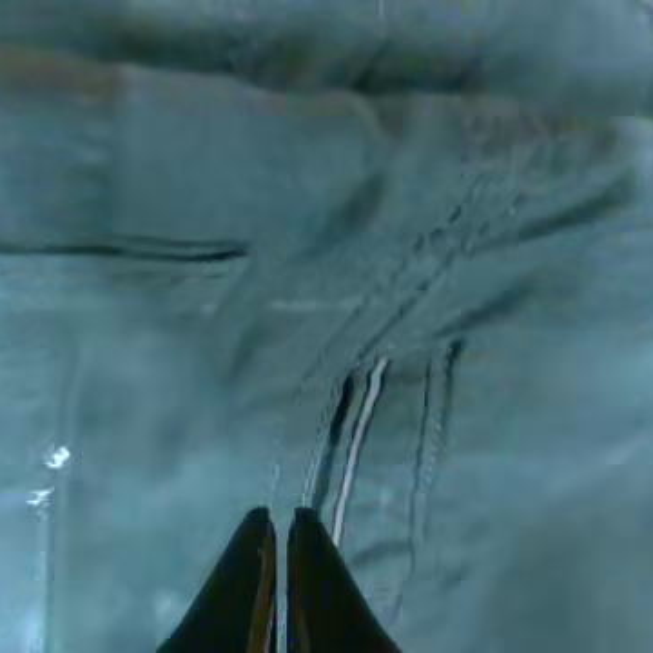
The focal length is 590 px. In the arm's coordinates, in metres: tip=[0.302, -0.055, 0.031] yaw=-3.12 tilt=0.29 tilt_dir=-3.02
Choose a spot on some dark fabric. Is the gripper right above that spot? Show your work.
Dark fabric: pixel (468, 272)
Spot straight below the gripper: (228, 399)
Error right in the image ≈ 0.060 m
Error up in the image ≈ 0.024 m
Image right, in the arm's axes = (cos(yaw), sin(yaw)) = (cos(-3.12), sin(-3.12)) = (-1.000, -0.022)
Image up, in the arm's axes = (-sin(yaw), cos(yaw)) = (0.022, -1.000)
Move = error right * image right + error up * image up = 0.060 * (-1.000, -0.022) + 0.024 * (0.022, -1.000) = (-0.059, -0.025) m
Target = tip + move = (0.302, -0.055) + (-0.059, -0.025) = (0.243, -0.080) m
Length of the move = sqrt((-0.059)^2 + (-0.025)^2) = 0.064 m
Lined up (within 0.02 m)? 0.064 >= 0.02, so no
